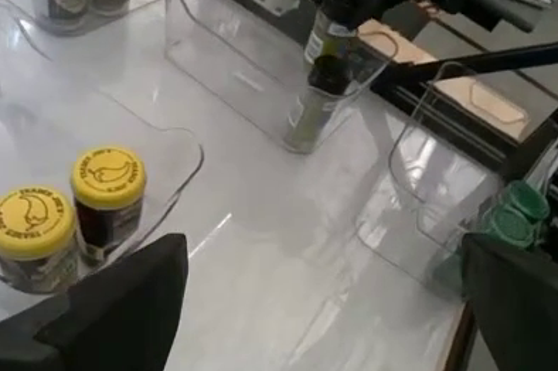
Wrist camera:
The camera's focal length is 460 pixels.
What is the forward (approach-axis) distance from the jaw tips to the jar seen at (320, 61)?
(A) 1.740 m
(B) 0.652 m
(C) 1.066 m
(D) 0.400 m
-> D
